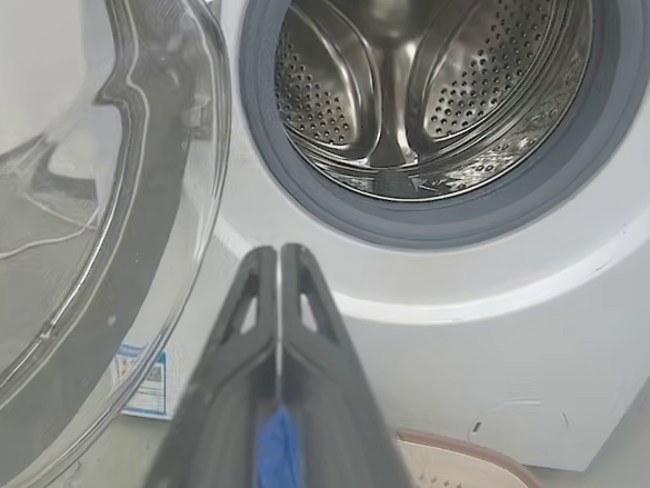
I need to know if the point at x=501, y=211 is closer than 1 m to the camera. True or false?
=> true
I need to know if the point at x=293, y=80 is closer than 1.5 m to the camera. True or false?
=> true
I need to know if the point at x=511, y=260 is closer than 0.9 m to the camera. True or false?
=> true
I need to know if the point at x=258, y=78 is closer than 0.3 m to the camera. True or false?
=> false
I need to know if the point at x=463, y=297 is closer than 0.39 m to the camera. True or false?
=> false
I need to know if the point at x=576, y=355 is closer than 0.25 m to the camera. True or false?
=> false
